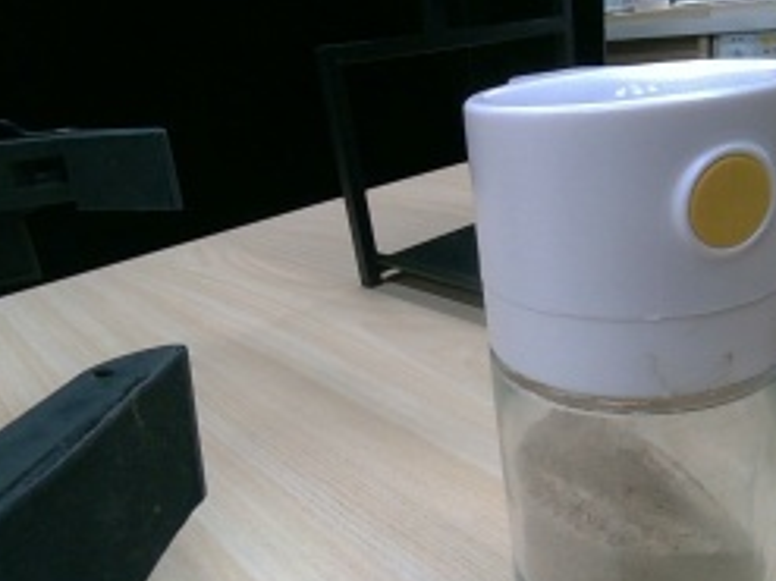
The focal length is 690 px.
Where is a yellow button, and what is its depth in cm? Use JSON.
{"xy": [730, 193], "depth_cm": 10.5}
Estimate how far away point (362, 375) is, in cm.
31.7
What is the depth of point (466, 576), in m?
0.194
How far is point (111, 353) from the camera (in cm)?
37.6
